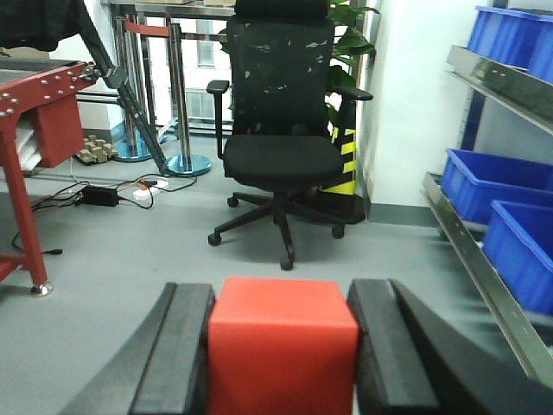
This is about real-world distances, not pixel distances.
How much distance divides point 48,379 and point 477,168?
165.9 cm

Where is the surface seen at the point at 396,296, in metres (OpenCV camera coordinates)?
(0.027, 0.024, 0.096)

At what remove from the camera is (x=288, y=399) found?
92 mm

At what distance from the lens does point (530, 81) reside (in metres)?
1.099

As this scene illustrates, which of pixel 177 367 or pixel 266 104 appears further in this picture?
pixel 266 104

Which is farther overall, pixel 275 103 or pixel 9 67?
pixel 275 103

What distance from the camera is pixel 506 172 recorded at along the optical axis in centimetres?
170.7

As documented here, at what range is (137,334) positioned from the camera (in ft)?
0.299

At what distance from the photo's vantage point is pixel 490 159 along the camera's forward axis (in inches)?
67.03

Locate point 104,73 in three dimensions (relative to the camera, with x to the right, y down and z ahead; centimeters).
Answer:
(-72.5, -49.0, 180.4)

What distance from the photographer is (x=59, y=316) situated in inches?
58.39

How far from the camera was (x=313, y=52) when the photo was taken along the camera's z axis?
6.290 feet

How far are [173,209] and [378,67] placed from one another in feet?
4.077

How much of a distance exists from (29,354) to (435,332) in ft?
5.114

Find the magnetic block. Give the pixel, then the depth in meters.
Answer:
[282, 338], 0.089 meters

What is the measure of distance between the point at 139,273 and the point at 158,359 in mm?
1737

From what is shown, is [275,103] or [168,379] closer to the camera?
[168,379]

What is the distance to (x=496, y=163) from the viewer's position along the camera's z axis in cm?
170.3
